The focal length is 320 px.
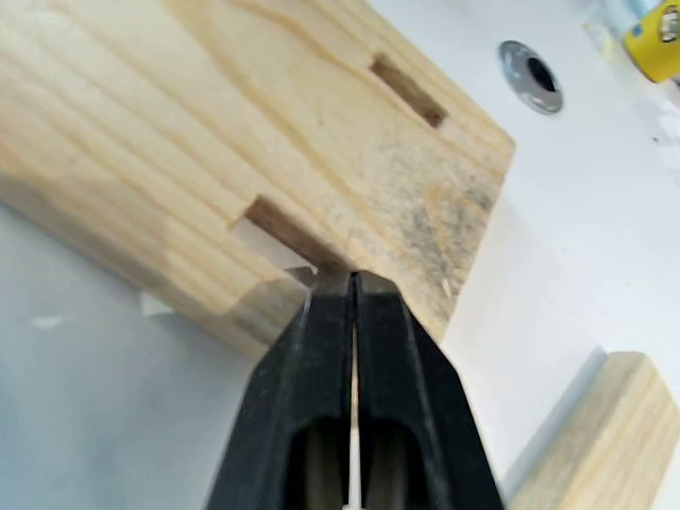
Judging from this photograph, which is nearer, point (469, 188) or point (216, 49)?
point (216, 49)

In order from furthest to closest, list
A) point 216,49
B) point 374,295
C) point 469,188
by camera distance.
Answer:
point 469,188
point 216,49
point 374,295

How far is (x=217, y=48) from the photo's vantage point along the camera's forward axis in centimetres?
9.8

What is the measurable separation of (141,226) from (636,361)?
0.726 ft

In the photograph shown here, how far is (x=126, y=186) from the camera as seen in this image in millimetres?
83

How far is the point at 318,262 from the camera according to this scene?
9.9 cm

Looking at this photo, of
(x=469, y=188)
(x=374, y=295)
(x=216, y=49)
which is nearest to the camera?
(x=374, y=295)

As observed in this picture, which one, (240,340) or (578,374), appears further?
(578,374)

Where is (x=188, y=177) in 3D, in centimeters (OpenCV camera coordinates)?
(-4.4, -2.6, 9.0)

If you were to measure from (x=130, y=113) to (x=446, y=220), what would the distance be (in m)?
0.104

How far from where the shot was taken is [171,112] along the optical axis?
0.295 ft

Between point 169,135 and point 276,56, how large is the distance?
4.4cm

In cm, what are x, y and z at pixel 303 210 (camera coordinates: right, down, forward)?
(-1.3, -1.8, 9.8)

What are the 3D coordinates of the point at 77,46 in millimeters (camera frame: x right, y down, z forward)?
(-71, -59, 83)

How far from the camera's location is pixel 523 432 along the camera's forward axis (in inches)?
5.45

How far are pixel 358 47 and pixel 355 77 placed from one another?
0.045 ft

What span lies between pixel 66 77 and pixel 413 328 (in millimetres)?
107

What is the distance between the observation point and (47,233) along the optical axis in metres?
0.082

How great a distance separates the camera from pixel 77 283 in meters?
0.084

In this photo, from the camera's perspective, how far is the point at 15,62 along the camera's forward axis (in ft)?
0.255

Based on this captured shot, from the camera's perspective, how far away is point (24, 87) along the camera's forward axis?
78 millimetres

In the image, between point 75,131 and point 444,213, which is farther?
point 444,213

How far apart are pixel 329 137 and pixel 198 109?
0.040m
